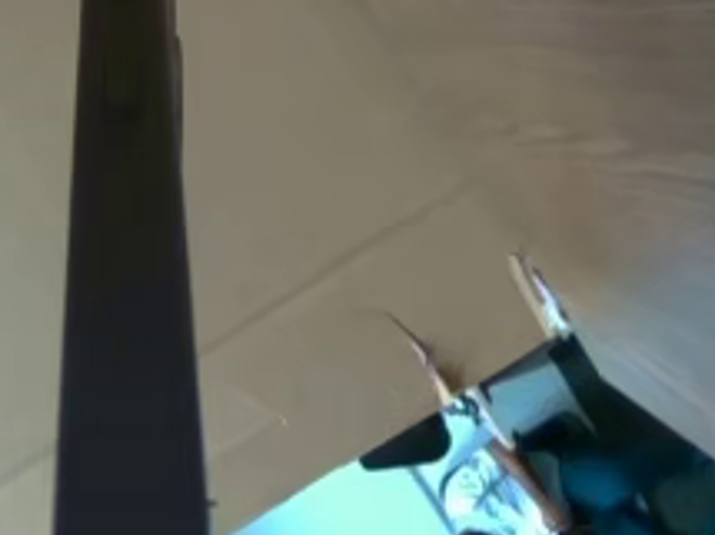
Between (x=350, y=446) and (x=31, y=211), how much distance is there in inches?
13.62

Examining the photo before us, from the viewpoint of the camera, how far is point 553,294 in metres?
0.903

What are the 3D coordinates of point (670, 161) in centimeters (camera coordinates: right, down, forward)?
(12.6, -4.2, 48.5)

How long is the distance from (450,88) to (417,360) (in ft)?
0.911

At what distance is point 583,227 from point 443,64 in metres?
0.151

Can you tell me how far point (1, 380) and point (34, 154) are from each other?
0.201 m

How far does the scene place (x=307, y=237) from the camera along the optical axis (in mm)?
927

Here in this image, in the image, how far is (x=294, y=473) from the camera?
956 millimetres

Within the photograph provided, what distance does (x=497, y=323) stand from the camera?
3.190ft

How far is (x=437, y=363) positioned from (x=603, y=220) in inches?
14.35

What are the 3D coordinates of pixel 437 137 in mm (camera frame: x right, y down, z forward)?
(60, -103, 917)

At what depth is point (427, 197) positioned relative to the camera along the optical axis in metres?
0.927

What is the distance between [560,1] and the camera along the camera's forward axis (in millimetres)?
480

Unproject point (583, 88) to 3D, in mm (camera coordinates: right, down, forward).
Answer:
(98, -79, 523)

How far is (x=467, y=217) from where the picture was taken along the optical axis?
0.936m

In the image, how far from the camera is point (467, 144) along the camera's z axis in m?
0.851

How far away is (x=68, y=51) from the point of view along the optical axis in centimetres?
87.4
